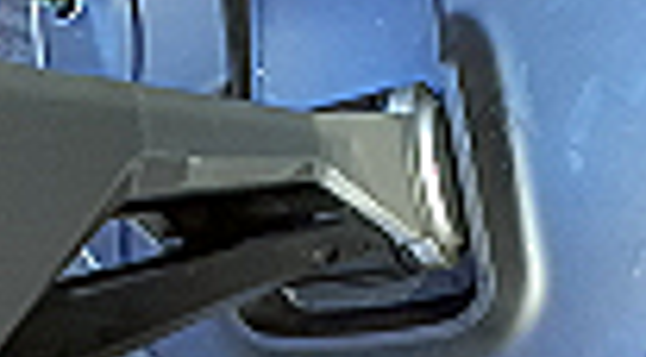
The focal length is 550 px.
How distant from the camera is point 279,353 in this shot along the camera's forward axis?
0.46 m

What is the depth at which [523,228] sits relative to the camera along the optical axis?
1.202ft

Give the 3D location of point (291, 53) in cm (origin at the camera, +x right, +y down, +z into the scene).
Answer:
(-2.5, -10.7, 48.3)

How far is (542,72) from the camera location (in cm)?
36.3

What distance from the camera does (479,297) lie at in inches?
14.70

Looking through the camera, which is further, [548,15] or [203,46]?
[203,46]

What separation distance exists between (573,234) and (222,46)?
327 mm

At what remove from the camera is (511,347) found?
0.37 m

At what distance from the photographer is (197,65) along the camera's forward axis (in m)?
0.51

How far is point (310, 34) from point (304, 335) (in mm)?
251

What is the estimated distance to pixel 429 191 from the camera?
0.33m

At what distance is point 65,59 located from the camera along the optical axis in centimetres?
58.4

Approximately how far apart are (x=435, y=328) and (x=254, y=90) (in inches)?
10.23

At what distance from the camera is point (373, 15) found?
1.463ft

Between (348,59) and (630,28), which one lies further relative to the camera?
(348,59)

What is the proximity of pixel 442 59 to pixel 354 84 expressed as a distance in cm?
8.1

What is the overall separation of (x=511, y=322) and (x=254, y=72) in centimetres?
30.3

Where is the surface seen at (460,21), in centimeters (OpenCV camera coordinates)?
(10.0, -11.3, 39.4)

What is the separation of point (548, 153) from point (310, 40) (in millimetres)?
222

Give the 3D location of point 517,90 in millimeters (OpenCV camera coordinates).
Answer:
(135, -61, 370)

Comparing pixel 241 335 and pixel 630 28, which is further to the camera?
pixel 241 335
